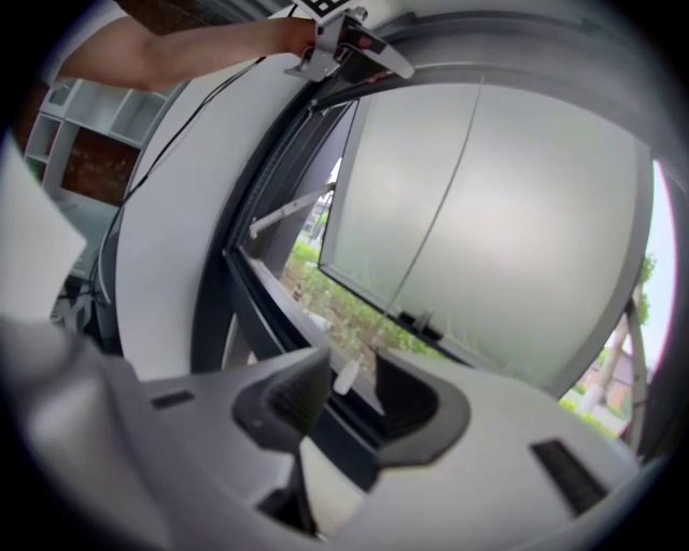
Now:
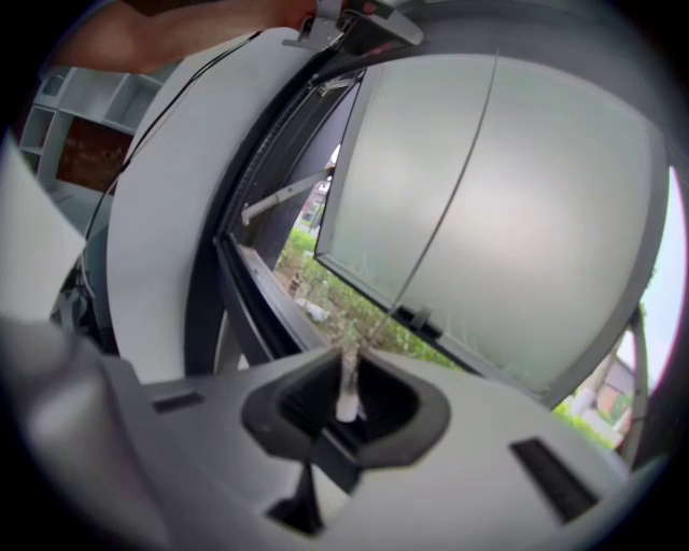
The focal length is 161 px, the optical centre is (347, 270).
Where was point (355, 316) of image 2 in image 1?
[358, 325]
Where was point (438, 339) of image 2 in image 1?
[440, 341]
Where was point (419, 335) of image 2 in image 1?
[421, 338]
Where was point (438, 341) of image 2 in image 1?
[440, 343]
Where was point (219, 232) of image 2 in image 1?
[228, 245]
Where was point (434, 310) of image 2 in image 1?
[434, 313]
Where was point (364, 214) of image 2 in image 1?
[365, 226]
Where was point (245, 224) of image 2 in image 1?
[253, 237]
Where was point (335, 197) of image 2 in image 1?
[337, 209]
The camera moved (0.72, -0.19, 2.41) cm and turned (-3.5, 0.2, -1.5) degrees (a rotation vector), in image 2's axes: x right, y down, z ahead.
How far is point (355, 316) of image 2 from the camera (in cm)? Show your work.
Match in image 1: (358, 325)
Lens distortion: small
Corrected for the turn = (358, 325) rotated by (3.5, -0.2, 1.5) degrees = (356, 314)
Disparity in y = 314 - 316 = -2 px, too small to triangulate
Depth by eye ≈ 187.7 cm
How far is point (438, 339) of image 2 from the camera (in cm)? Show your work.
Match in image 1: (440, 341)
Lens distortion: too large to triangulate
Depth by eye ≈ 31.5 cm
